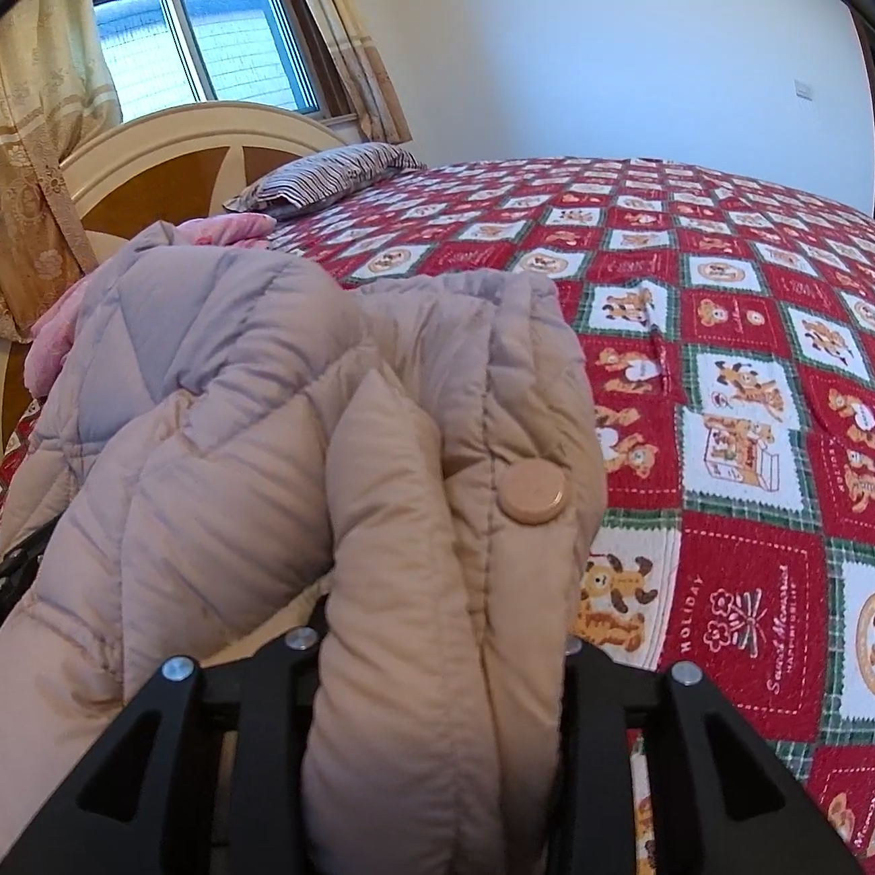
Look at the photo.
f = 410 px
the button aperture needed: 1.5 cm
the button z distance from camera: 8.2 cm
